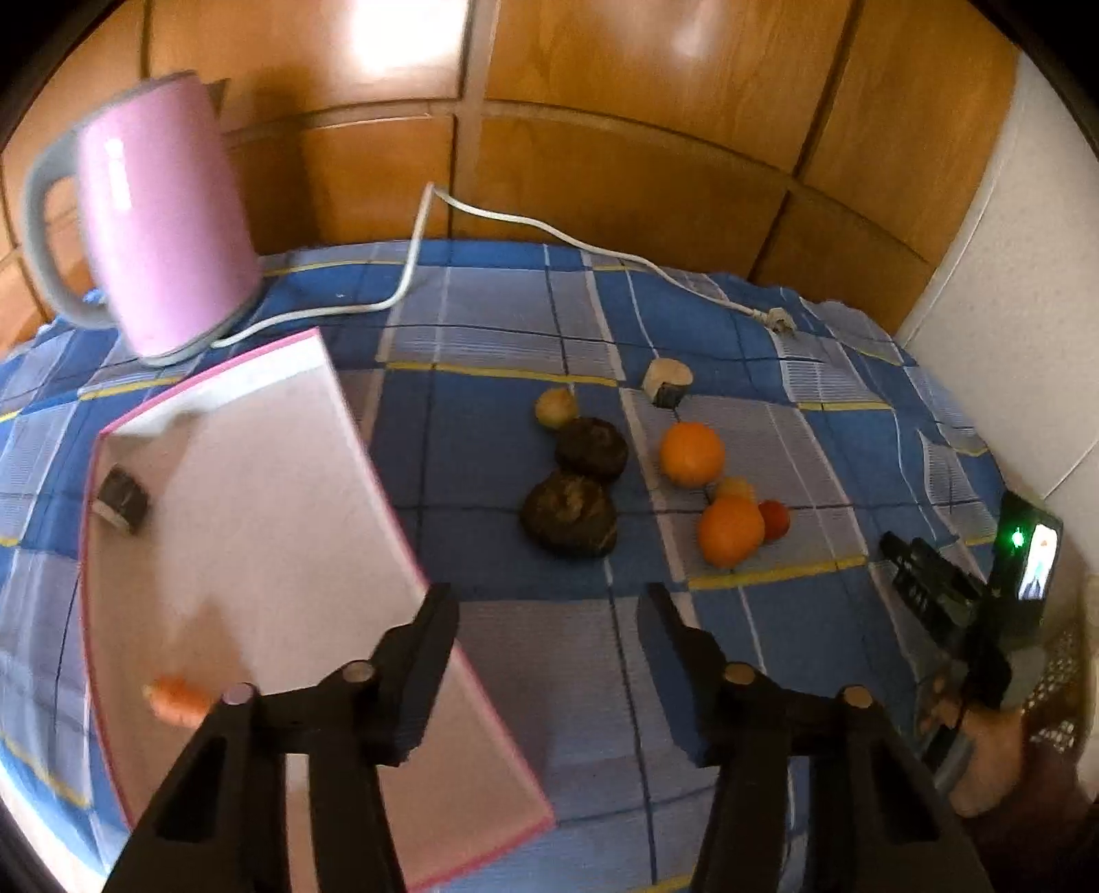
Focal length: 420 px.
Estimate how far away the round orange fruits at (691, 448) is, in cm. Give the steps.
Real size: about 4.1 cm
Edges: (691, 421), (691, 489)
Size in pixels = 489 - 421 = 68 px
Distance = focal length * real size / size in pixels = 420 * 4.1 / 68 = 25.3 cm
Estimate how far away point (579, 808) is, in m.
0.140
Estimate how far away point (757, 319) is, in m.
0.399
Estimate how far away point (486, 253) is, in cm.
38.1
